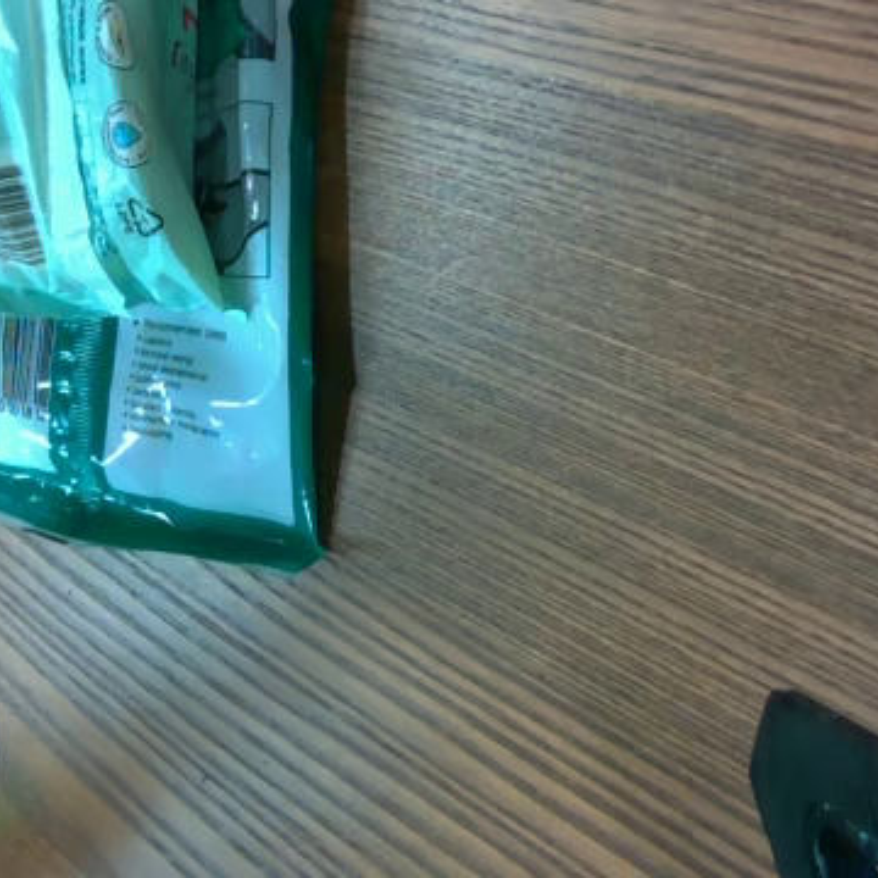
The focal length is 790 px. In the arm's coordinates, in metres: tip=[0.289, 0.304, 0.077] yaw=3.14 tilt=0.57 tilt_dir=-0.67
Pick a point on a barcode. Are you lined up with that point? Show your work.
Barcode: at (3, 345)
Going straight down, the gripper lands at: (553, 565)
Error right in the picture ≈ -0.156 m
Error up in the picture ≈ 0.049 m
Picture right, in the arm's axes = (cos(yaw), sin(yaw)) = (cos(3.14), sin(3.14)) = (-1.000, 0.002)
Picture up, in the arm's axes = (-sin(yaw), cos(yaw)) = (-0.002, -1.000)
Move = error right × picture right + error up × picture up = -0.156 × (-1.000, 0.002) + 0.049 × (-0.002, -1.000) = (0.156, -0.049) m
New position = tip + move = (0.289, 0.304) + (0.156, -0.049) = (0.445, 0.255) m
Length of the move = √(0.156² + (-0.049)²) = 0.164 m
Lined up (within 0.02 m)? 0.164 ≥ 0.02, so no
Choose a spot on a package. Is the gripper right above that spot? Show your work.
Package: at (118, 430)
Going straight down, the gripper lands at: (553, 565)
Error right in the picture ≈ -0.115 m
Error up in the picture ≈ 0.026 m
Picture right, in the arm's axes = (cos(yaw), sin(yaw)) = (cos(3.14), sin(3.14)) = (-1.000, 0.002)
Picture up, in the arm's axes = (-sin(yaw), cos(yaw)) = (-0.002, -1.000)
Move = error right × picture right + error up × picture up = -0.115 × (-1.000, 0.002) + 0.026 × (-0.002, -1.000) = (0.115, -0.026) m
New position = tip + move = (0.289, 0.304) + (0.115, -0.026) = (0.404, 0.278) m
Length of the move = √(0.115² + (-0.026)²) = 0.118 m
Lined up (within 0.02 m)? 0.118 ≥ 0.02, so no
